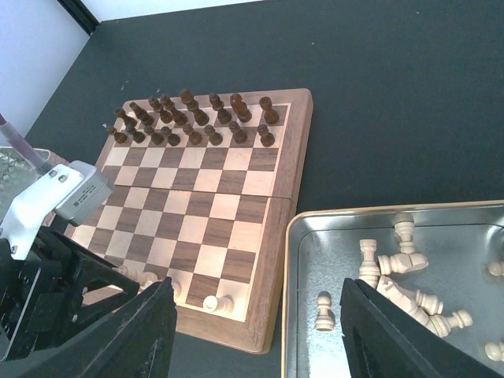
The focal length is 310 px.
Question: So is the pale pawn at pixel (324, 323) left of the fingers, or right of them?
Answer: Right for the pale pawn at pixel (324, 323).

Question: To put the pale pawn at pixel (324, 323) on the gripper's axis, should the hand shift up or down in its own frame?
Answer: It's down in the gripper's frame.

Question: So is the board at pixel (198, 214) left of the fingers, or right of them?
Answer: Left for the board at pixel (198, 214).

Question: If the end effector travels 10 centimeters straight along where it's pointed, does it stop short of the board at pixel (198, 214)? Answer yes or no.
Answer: yes

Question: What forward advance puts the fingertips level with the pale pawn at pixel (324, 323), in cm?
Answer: Still 11 centimeters.

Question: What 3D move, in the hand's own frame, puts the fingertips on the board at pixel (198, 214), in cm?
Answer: Move the gripper 6 centimeters to the left, 10 centimeters down and 22 centimeters forward.

